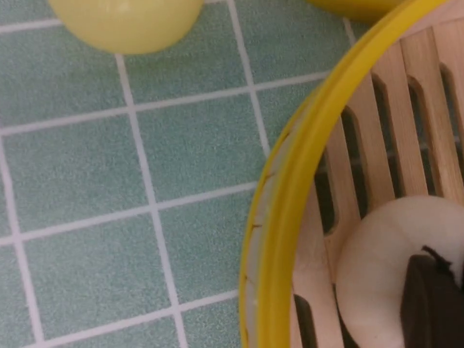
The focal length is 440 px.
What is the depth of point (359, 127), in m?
0.15
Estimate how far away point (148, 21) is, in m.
0.15
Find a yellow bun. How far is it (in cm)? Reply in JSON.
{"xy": [128, 27], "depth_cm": 15.2}
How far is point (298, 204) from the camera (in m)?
0.11
